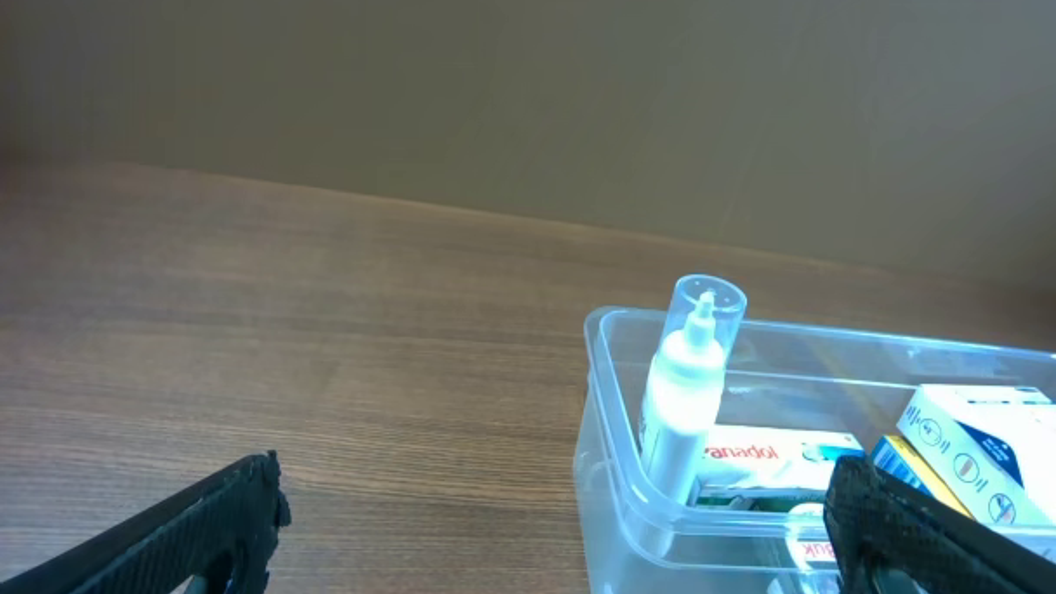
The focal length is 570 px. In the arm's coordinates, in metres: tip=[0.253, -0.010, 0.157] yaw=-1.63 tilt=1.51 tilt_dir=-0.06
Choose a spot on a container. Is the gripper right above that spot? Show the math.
Container: pixel (607, 424)
Where the gripper would land: below the image
Offset right in the image ~ 0.036 m
Offset up in the image ~ 0.106 m
Image right, in the arm's axes = (cos(yaw), sin(yaw)) = (cos(-1.63), sin(-1.63)) = (-0.059, -0.998)
Image up, in the arm's axes = (-sin(yaw), cos(yaw)) = (0.998, -0.059)
Move = offset right * image right + offset up * image up = 0.036 * (-0.059, -0.998) + 0.106 * (0.998, -0.059) = (0.104, -0.042) m
Target = tip + move = (0.253, -0.010) + (0.104, -0.042) = (0.357, -0.052) m
Distance to move = sqrt(0.104**2 + (-0.042)**2) = 0.112 m
Lined up (within 0.02 m)? 0.112 >= 0.02, so no
